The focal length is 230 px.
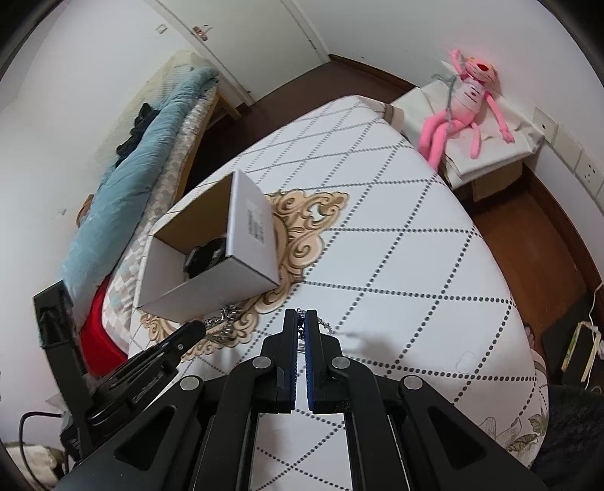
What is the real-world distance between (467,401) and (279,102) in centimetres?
197.8

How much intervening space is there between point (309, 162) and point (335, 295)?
0.603 ft

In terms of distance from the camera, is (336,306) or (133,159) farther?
(133,159)

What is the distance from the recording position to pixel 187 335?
0.18m

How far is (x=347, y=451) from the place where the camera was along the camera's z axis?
5.01 inches

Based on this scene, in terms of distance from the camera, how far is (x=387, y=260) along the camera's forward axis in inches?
7.20

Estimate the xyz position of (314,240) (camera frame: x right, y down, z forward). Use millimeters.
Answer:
(14, -16, 230)

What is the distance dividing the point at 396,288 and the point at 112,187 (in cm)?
75.2

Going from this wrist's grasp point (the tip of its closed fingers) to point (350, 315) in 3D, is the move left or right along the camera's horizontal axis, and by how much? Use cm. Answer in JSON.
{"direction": "right", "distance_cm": 3.9}

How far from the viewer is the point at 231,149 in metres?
1.51

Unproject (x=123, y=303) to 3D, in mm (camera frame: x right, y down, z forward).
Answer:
(-409, 109, 417)

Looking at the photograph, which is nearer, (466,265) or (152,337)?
(466,265)

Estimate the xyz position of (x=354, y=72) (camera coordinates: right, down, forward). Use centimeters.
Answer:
(39.2, -132.9, 126.0)

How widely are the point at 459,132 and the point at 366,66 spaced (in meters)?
1.12

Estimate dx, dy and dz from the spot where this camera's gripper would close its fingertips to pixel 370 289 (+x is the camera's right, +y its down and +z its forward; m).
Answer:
(0.056, -0.010, 0.051)

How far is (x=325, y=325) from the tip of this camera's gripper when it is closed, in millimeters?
61

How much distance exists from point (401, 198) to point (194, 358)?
0.29m

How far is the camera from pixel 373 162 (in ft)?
0.77

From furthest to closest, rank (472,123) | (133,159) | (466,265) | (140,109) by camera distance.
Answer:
(140,109) → (133,159) → (472,123) → (466,265)

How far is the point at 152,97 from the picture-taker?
4.513 feet

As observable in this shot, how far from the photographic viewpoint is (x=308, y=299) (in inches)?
8.05

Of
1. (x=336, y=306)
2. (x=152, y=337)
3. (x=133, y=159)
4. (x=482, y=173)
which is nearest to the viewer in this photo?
(x=336, y=306)

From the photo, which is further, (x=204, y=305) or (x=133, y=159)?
(x=133, y=159)

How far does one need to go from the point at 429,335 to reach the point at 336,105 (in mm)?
363

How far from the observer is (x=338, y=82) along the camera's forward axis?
1.29 meters

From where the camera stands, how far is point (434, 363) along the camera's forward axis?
0.426ft

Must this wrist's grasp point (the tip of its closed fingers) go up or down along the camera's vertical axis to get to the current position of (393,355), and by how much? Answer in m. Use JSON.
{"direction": "down", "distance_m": 0.035}
